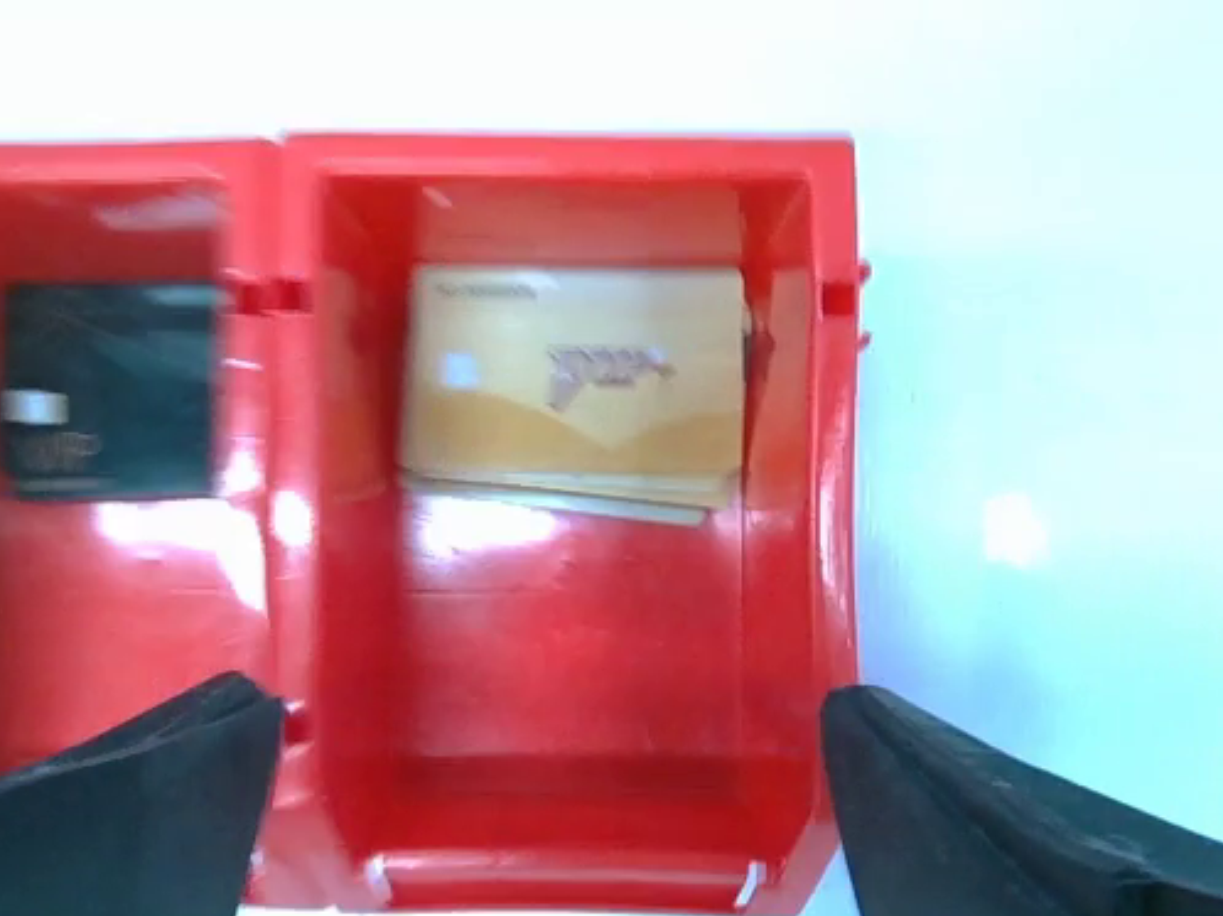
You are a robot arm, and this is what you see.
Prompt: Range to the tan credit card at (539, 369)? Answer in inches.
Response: About 10.2 in

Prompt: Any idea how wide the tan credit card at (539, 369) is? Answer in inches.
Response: About 2.1 in

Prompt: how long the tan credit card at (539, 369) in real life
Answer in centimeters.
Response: About 9.0 cm

